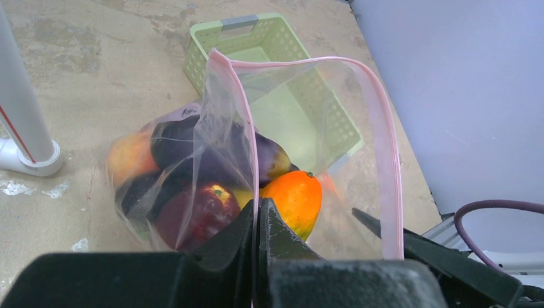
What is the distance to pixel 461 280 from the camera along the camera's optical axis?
0.20m

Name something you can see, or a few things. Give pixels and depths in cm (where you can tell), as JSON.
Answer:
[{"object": "orange-yellow fruit", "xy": [293, 199], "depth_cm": 23.0}, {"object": "purple eggplant", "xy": [190, 136]}, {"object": "dark red apple", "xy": [199, 215], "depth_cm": 21.1}]

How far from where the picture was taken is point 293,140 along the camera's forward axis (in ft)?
1.76

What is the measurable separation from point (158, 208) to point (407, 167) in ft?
2.17

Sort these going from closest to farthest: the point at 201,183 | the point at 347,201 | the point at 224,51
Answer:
1. the point at 201,183
2. the point at 224,51
3. the point at 347,201

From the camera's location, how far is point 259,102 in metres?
0.52

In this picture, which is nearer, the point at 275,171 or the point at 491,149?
the point at 275,171

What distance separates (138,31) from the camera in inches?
17.16

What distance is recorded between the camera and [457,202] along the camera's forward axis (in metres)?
0.75

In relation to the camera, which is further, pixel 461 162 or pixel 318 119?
pixel 461 162

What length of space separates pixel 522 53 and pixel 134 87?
0.79 metres

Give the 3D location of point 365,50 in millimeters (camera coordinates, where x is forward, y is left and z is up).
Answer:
(819, -266, 317)

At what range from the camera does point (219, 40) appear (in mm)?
458

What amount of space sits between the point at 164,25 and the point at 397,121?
640 mm

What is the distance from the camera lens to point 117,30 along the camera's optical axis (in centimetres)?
41.7

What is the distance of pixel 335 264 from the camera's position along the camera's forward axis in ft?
0.11

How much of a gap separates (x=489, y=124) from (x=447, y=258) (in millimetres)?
622

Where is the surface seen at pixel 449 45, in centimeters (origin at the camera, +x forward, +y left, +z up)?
(71.4, -45.3, 29.1)
